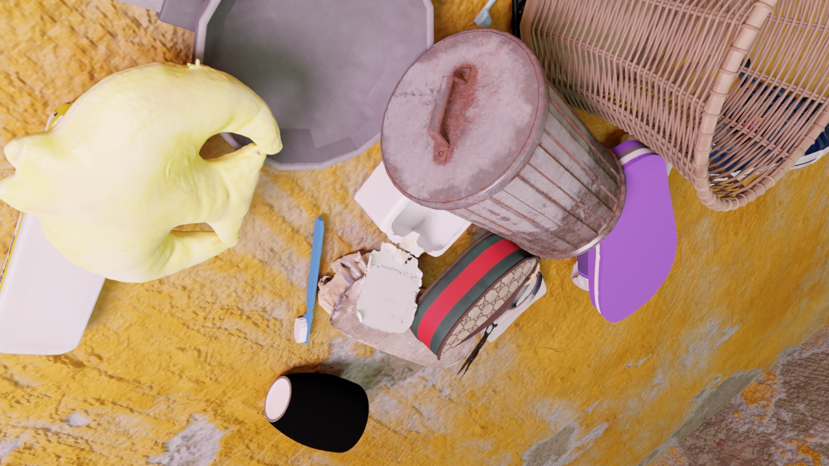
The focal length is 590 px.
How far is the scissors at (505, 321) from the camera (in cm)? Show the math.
Edges: (544, 282), (457, 372)
Real span parallel to the image plane ≈ 15.5 cm
Span in pixels = √((544 − 457)² + (372 − 282)²) = 125 px
Distance from the camera = focal length × real span / span in pixels = 590 × 15.5 / 125 = 73.2 cm
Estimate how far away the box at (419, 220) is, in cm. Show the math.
Edges: (362, 184), (452, 245)
Real span parallel to the image plane ≈ 10.5 cm
Span in pixels = √((452 − 362)² + (245 − 184)²) = 109 px
Distance from the camera = focal length × real span / span in pixels = 590 × 10.5 / 109 = 56.8 cm
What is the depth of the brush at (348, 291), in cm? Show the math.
Edges: (331, 264), (455, 363)
Real span parallel to the image plane ≈ 18.4 cm
Span in pixels = √((455 − 331)² + (363 − 264)²) = 159 px
Distance from the camera = focal length × real span / span in pixels = 590 × 18.4 / 159 = 68.3 cm
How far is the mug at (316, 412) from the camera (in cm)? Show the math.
Edges: (264, 410), (369, 410)
Real span parallel to the image plane ≈ 12.3 cm
Span in pixels = 369 − 264 = 105 px
Distance from the camera = focal length × real span / span in pixels = 590 × 12.3 / 105 = 69.1 cm
